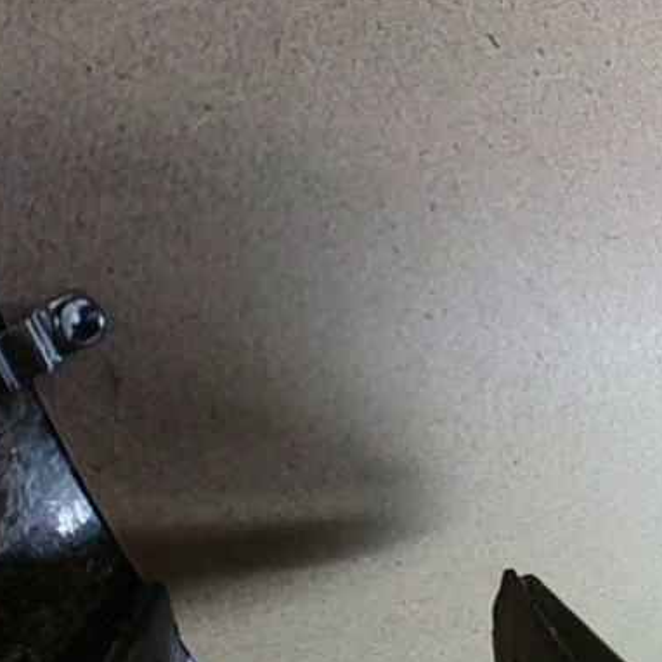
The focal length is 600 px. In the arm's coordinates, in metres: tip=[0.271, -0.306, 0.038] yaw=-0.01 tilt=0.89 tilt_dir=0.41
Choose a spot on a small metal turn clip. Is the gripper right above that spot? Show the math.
Small metal turn clip: at (64, 324)
Going straight down, the gripper lands at: (288, 588)
Gap right in the picture ≈ -0.034 m
Gap up in the picture ≈ 0.052 m
Picture right, in the arm's axes = (cos(yaw), sin(yaw)) = (cos(-0.01), sin(-0.01)) = (1.000, -0.010)
Picture up, in the arm's axes = (-sin(yaw), cos(yaw)) = (0.010, 1.000)
Move = gap right · picture right + gap up · picture up = -0.034 · (1.000, -0.010) + 0.052 · (0.010, 1.000) = (-0.033, 0.052) m
Goal = tip + move = (0.271, -0.306) + (-0.033, 0.052) = (0.238, -0.254) m
Distance to move = √((-0.033)² + 0.052²) = 0.062 m
Lined up (within 0.02 m)? 0.062 ≥ 0.02, so no
